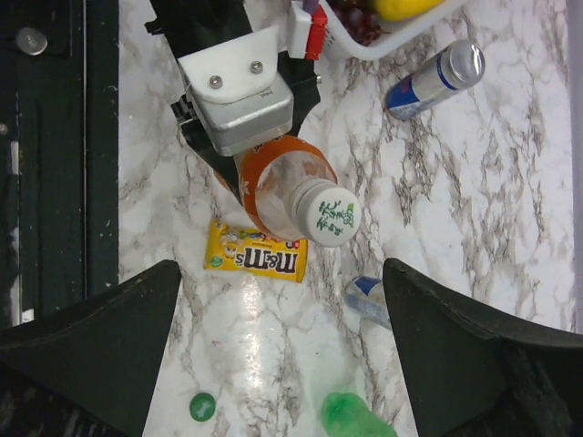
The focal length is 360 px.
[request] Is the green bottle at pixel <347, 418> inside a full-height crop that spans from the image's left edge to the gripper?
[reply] no
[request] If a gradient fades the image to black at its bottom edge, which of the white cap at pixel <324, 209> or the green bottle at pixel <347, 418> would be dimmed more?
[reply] the green bottle
